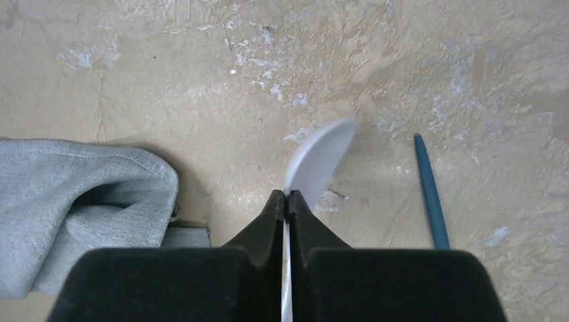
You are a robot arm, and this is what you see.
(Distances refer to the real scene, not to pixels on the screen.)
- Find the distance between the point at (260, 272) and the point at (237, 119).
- approx. 14.2 cm
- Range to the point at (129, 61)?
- approx. 17.6 cm
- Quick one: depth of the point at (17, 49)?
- approx. 18.6 cm
